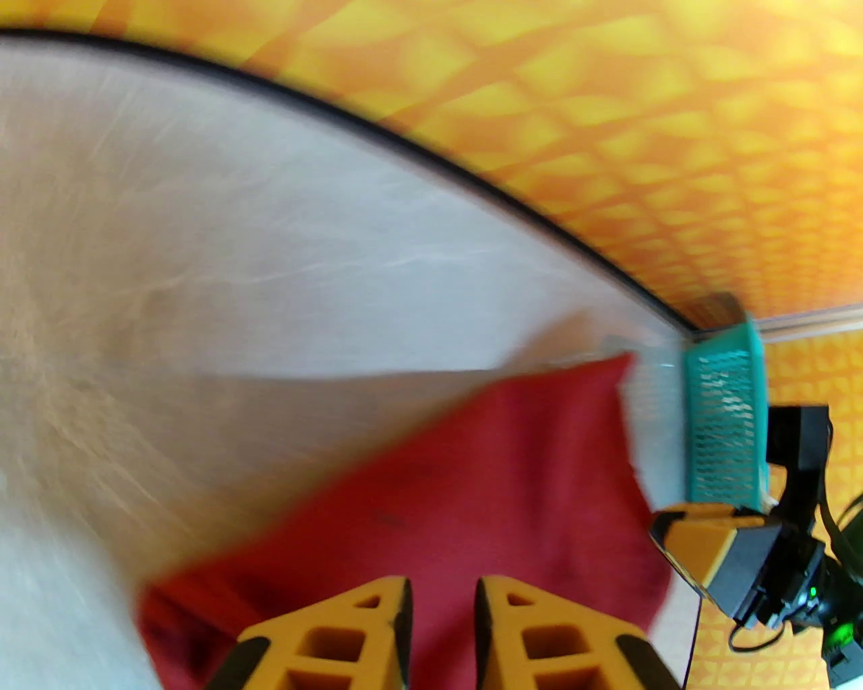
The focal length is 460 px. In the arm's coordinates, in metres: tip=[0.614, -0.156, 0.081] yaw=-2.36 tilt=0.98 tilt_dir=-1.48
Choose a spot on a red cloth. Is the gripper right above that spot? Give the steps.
Red cloth: pixel (520, 485)
Spot straight below the gripper: (285, 532)
Gap right in the picture ≈ 0.114 m
Gap up in the picture ≈ 0.011 m
Picture right, in the arm's axes = (cos(yaw), sin(yaw)) = (cos(-2.36), sin(-2.36)) = (-0.710, -0.704)
Picture up, in the arm's axes = (-sin(yaw), cos(yaw)) = (0.704, -0.710)
Move = gap right × picture right + gap up × picture up = 0.114 × (-0.710, -0.704) + 0.011 × (0.704, -0.710) = (-0.073, -0.088) m
Goal = tip + move = (0.614, -0.156) + (-0.073, -0.088) = (0.541, -0.244) m
Length of the move = √((-0.073)² + (-0.088)²) = 0.114 m
Lined up (within 0.02 m)? 0.114 ≥ 0.02, so no
